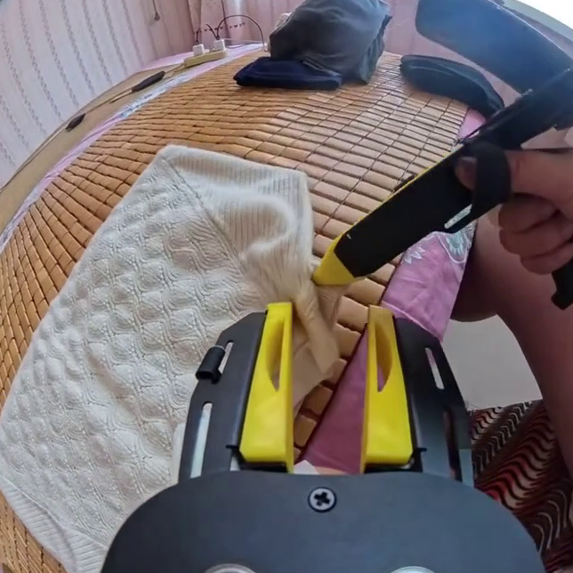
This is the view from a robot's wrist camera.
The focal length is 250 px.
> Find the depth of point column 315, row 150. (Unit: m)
0.308 meters
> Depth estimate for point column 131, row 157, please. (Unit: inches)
16.1 inches
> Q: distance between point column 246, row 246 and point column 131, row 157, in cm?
39.8 centimeters
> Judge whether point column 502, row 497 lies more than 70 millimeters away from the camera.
Yes
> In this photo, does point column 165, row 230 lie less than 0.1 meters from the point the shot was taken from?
No
